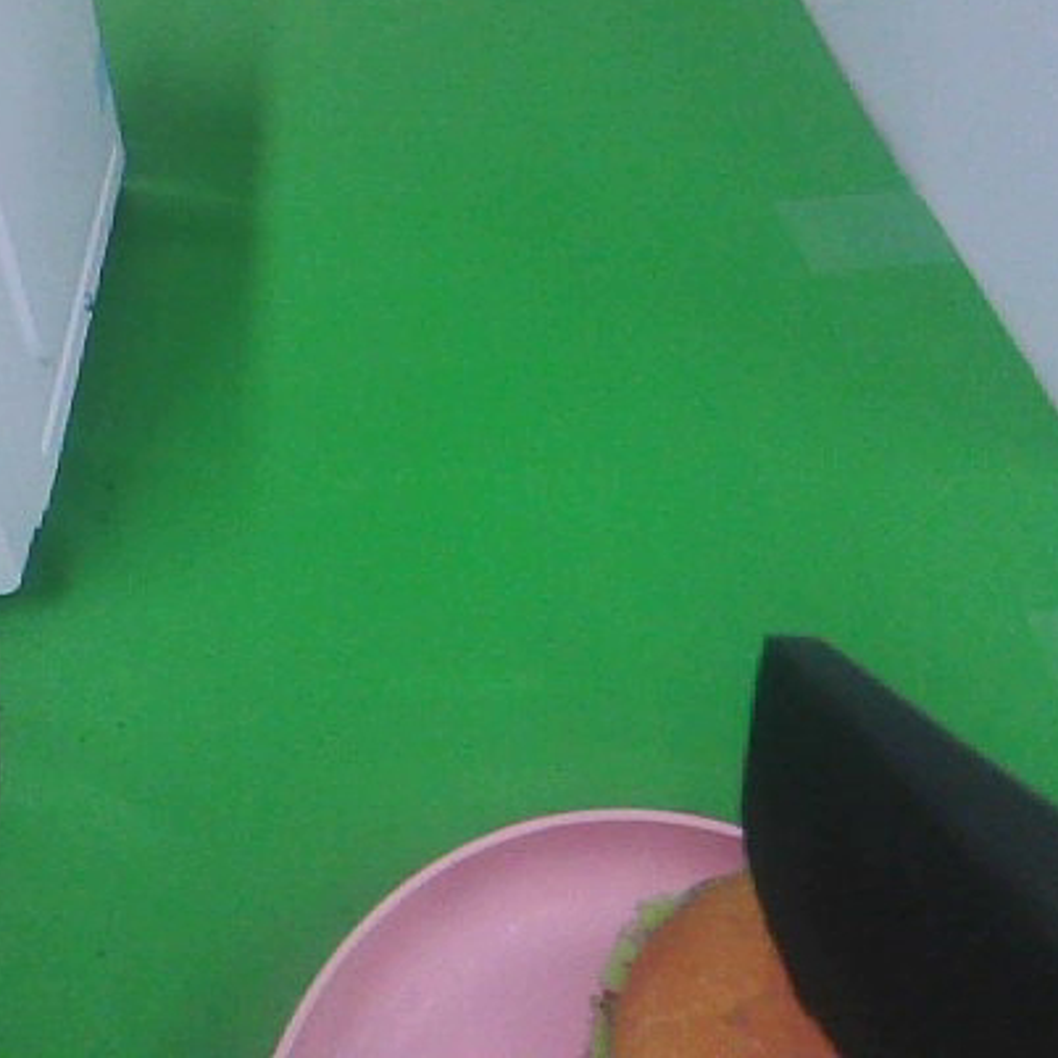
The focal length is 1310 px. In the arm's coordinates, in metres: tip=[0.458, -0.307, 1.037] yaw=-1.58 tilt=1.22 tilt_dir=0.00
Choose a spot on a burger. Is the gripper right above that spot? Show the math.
Burger: pixel (709, 993)
Where the gripper would land: below the image
Gap right in the image ≈ 0.068 m
Gap up in the image ≈ 0.056 m
Image right, in the arm's axes = (cos(yaw), sin(yaw)) = (cos(-1.58), sin(-1.58)) = (-0.009, -1.000)
Image up, in the arm's axes = (-sin(yaw), cos(yaw)) = (1.000, -0.009)
Move = gap right · image right + gap up · image up = 0.068 · (-0.009, -1.000) + 0.056 · (1.000, -0.009) = (0.055, -0.069) m
Target = tip + move = (0.458, -0.307) + (0.055, -0.069) = (0.513, -0.376) m
Length of the move = √(0.055² + (-0.069)²) = 0.088 m
Lined up (within 0.02 m)? 0.088 ≥ 0.02, so no
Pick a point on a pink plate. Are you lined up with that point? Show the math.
Pink plate: pixel (459, 956)
Where the gripper would land: below the image
Gap right in the image ≈ 0.020 m
Gap up in the image ≈ 0.102 m
Image right, in the arm's axes = (cos(yaw), sin(yaw)) = (cos(-1.58), sin(-1.58)) = (-0.009, -1.000)
Image up, in the arm's axes = (-sin(yaw), cos(yaw)) = (1.000, -0.009)
Move = gap right · image right + gap up · image up = 0.020 · (-0.009, -1.000) + 0.102 · (1.000, -0.009) = (0.102, -0.021) m
Target = tip + move = (0.458, -0.307) + (0.102, -0.021) = (0.560, -0.328) m
Length of the move = √(0.102² + (-0.021)²) = 0.104 m
Lined up (within 0.02 m)? 0.104 ≥ 0.02, so no
